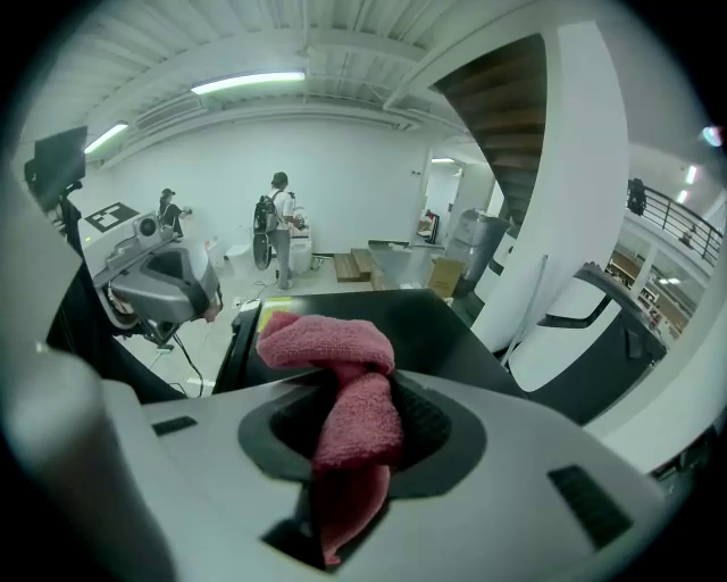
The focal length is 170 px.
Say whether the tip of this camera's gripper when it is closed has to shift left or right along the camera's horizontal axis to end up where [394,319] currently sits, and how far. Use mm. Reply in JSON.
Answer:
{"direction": "right", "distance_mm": 65}

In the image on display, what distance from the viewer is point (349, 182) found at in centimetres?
283.4

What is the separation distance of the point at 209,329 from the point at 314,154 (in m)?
3.097

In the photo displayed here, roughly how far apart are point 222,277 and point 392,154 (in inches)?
151.61

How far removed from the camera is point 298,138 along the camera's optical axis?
2.236 meters

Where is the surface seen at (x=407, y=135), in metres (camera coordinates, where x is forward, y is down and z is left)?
(2.519, -2.783, -0.860)

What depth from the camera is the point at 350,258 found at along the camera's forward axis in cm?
334.6

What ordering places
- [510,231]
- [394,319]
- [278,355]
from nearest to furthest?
[278,355] → [394,319] → [510,231]

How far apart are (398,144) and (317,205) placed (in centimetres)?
187.9

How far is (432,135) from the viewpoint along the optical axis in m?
2.548

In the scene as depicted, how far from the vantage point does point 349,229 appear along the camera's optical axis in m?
3.312

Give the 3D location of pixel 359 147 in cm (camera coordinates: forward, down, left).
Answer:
(252.3, -243.1, 2.0)

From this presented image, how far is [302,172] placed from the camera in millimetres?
2563

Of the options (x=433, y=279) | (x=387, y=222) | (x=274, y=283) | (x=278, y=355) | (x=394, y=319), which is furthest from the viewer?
(x=387, y=222)

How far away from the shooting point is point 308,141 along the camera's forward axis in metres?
2.306

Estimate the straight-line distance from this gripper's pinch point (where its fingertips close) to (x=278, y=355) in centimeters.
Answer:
4.6

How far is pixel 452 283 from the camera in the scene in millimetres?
1969

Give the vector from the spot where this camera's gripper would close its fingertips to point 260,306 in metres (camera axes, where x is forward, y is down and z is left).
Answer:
(0.164, -0.019, 0.165)

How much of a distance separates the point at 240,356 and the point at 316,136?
3381mm

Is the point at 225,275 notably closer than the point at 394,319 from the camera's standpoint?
No

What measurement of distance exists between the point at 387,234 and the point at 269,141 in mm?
2851

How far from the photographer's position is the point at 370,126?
234.2cm

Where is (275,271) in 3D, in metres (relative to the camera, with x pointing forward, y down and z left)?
(2.909, -0.275, 1.536)

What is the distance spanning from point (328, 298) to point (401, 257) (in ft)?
10.067

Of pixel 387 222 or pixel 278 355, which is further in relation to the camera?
pixel 387 222

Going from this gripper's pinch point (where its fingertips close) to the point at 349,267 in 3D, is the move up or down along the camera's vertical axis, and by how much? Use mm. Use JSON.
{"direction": "up", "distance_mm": 386}

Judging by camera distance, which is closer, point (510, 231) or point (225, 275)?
point (510, 231)
